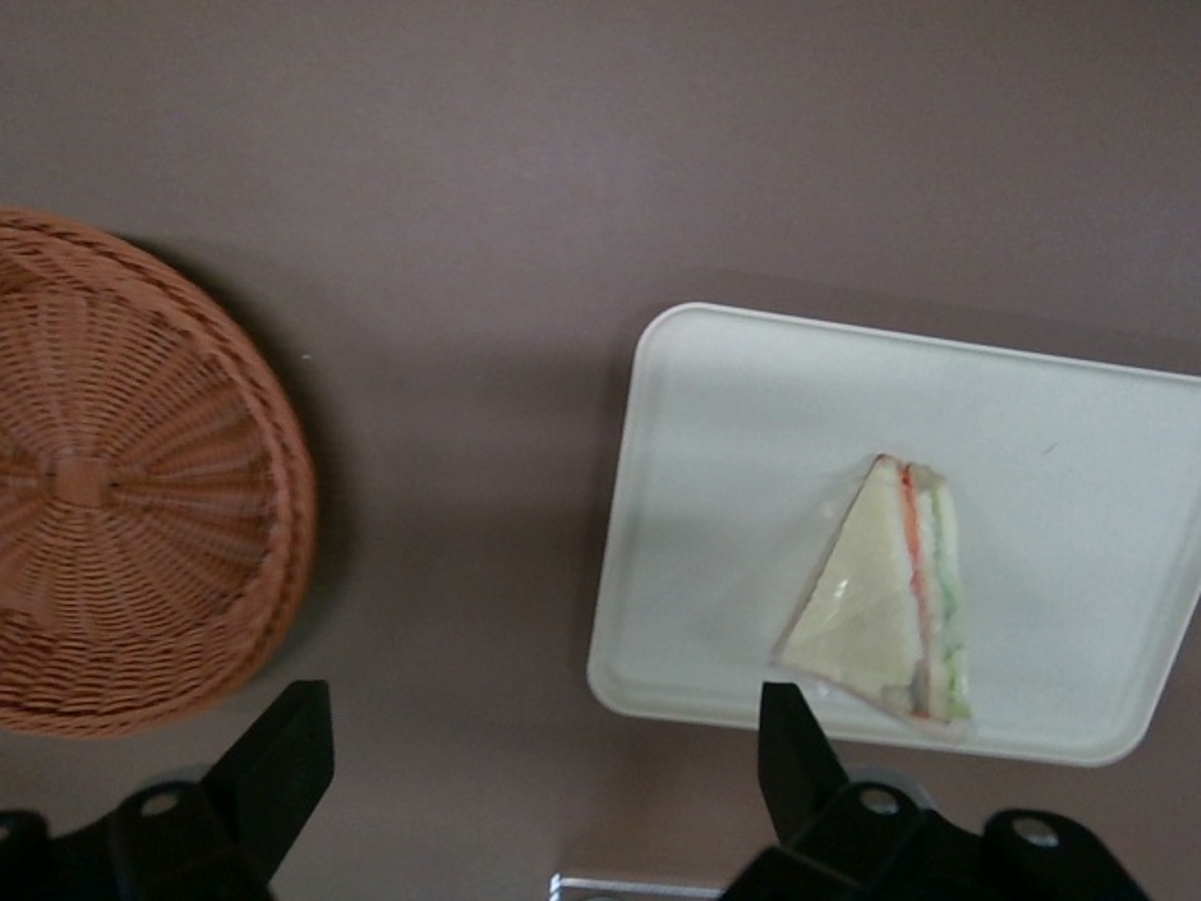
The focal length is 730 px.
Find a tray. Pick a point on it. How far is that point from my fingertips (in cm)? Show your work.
Where the fingertips would meet: at (551, 693), depth ≈ 16.3 cm
Tray: at (714, 488), depth ≈ 44.3 cm
Ahead = object depth - fingertip depth = 44.3 - 16.3 = 28.0 cm
Right of the fingertips ≈ 7.8 cm
Down from the fingertips ≈ -3.5 cm
Straight-line distance = sqrt(ahead^2 + right^2 + down^2) = sqrt(28.0^2 + 7.8^2 + (-3.5)^2) = 29.3 cm
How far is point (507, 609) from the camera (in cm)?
46.3
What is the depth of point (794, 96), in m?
0.387
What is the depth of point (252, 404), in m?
0.372
